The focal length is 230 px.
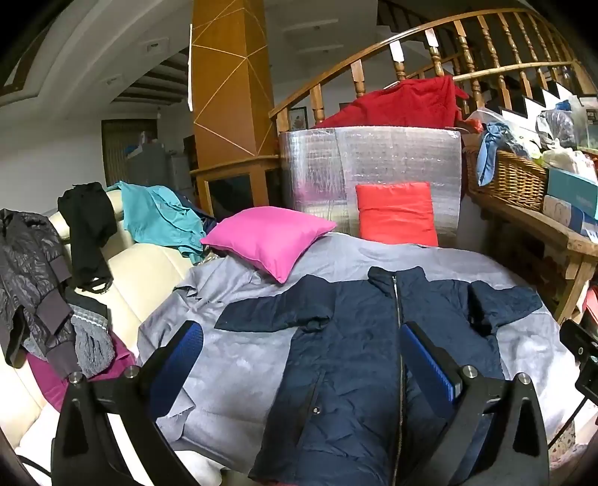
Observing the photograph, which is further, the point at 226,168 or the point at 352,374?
the point at 226,168

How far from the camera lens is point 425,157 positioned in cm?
102.6

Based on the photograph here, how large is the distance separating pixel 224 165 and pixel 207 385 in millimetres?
1058

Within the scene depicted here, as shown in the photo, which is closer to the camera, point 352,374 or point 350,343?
point 352,374

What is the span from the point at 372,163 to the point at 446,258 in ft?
2.123

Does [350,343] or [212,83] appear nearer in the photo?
[350,343]

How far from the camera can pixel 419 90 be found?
0.893 meters

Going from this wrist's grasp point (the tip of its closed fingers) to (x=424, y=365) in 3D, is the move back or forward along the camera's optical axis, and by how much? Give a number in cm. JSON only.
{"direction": "back", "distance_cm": 5.2}

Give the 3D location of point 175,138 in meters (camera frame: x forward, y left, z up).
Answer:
(4.198, 2.826, 2.678)

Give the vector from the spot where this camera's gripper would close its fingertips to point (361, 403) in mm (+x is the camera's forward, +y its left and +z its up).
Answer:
(203, -110, -224)

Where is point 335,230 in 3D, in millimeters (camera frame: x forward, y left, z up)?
(1362, -222, 152)

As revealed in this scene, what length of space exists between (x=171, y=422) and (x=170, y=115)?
226.58 inches

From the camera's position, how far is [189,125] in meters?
4.074

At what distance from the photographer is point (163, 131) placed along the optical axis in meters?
4.047

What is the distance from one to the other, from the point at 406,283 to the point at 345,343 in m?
0.276

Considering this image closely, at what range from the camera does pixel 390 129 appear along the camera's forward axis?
1025 mm

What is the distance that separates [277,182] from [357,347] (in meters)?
1.088

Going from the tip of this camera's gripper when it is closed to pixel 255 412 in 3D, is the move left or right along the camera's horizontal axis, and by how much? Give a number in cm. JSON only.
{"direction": "left", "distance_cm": 8.2}

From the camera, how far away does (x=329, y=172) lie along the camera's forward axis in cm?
123.3

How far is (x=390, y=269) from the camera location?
31.44 inches

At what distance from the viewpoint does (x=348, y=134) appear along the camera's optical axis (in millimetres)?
1105

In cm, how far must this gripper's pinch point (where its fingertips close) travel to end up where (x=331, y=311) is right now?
41.1

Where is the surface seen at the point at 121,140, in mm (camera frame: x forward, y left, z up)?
(3151, 3572, 2327)

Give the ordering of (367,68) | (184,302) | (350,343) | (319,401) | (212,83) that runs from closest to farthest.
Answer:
(319,401) → (350,343) → (184,302) → (212,83) → (367,68)

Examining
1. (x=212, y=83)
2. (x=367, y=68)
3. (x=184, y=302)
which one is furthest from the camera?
(x=367, y=68)

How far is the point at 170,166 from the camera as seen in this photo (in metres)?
4.129

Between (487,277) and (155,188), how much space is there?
1.478m
